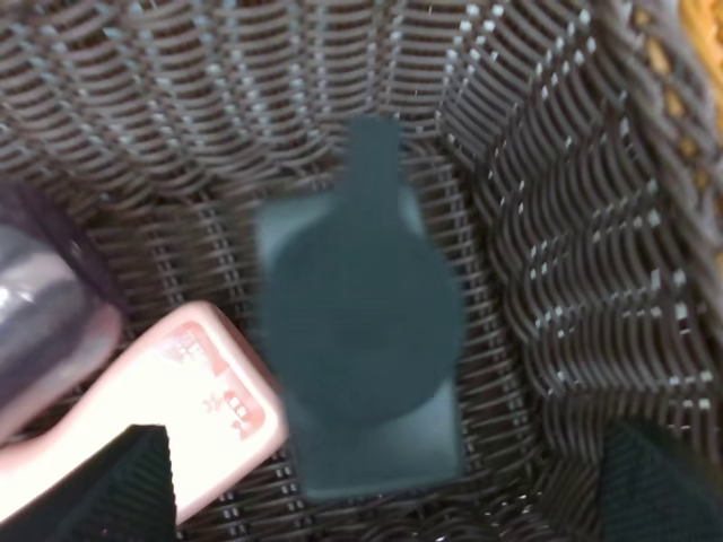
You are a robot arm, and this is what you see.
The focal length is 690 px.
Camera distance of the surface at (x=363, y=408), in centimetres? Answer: I'd estimate 11 cm.
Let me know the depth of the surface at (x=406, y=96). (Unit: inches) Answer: It's about 9 in away.
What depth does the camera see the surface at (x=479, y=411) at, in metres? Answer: It's roughly 0.25 m from the lens.
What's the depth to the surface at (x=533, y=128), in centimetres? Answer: 21 cm or so.
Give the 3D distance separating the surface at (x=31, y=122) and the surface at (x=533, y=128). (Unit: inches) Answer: Approximately 6 in.
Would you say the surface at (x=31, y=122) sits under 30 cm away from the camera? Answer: Yep.
